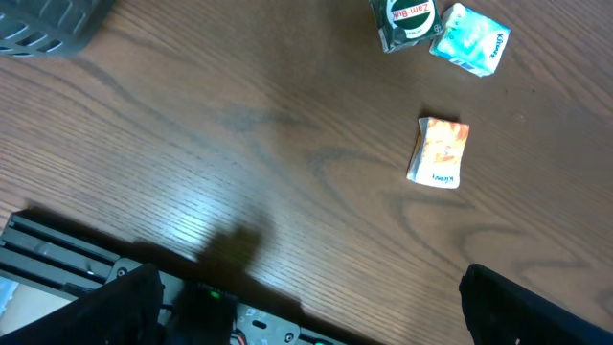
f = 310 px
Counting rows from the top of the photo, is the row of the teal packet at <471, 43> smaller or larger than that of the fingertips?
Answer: Smaller
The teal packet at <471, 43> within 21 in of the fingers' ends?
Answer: Yes
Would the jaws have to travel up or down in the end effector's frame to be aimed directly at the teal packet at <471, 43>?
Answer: Up
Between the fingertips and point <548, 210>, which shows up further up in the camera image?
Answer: Point <548, 210>
